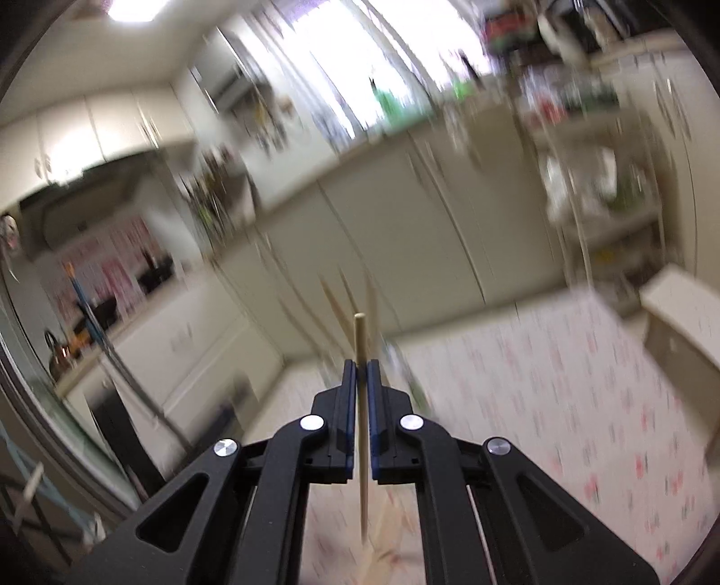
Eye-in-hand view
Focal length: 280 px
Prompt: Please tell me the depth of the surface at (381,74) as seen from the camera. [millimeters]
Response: About 1141 millimeters from the camera.

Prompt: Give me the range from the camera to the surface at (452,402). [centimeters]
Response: Roughly 28.4 centimeters.

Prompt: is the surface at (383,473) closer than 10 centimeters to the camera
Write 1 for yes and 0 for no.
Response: 1

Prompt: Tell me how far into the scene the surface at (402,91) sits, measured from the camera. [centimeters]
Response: Depth: 116.8 centimeters.

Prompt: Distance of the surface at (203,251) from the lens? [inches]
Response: It's roughly 69.6 inches from the lens.

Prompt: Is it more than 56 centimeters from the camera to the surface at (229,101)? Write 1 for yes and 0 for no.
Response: 1

